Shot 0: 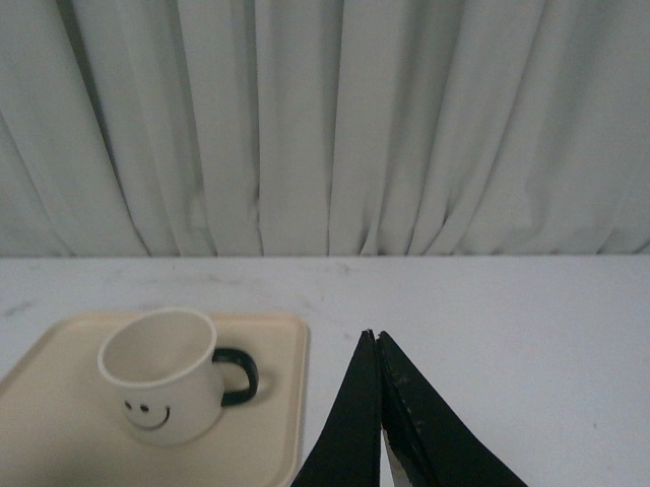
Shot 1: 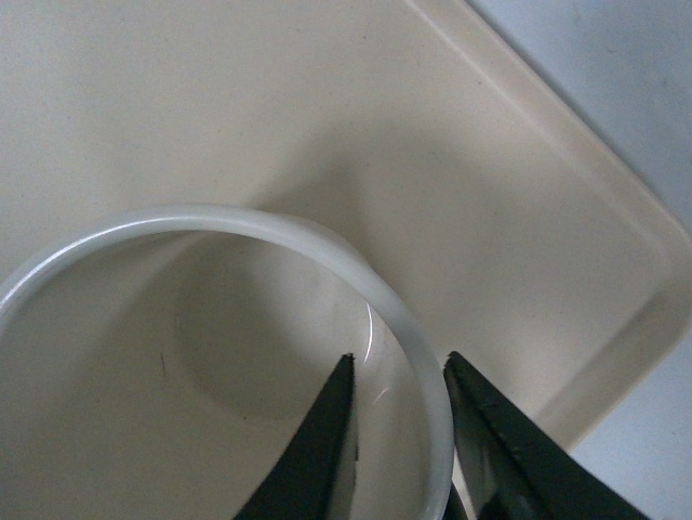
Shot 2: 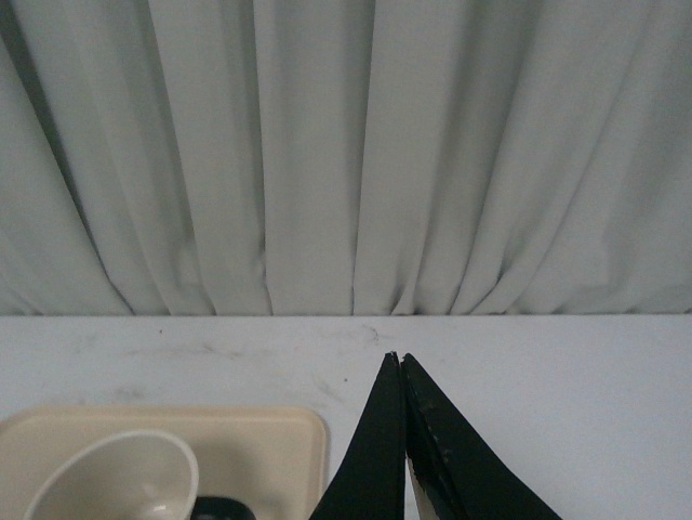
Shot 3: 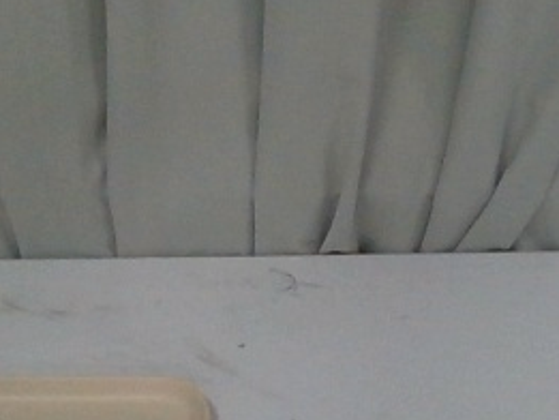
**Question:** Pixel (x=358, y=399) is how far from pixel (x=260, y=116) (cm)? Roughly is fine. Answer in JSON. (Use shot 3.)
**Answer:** {"estimate_cm": 19}

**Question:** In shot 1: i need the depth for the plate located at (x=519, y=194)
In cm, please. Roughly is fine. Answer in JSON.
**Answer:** {"estimate_cm": 16}

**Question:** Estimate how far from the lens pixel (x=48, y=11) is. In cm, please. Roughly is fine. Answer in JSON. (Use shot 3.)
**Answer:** {"estimate_cm": 49}

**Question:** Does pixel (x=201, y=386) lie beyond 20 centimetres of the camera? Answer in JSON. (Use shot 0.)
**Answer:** {"estimate": true}

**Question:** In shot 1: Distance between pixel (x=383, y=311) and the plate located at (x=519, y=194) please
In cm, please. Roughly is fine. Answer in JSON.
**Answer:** {"estimate_cm": 11}

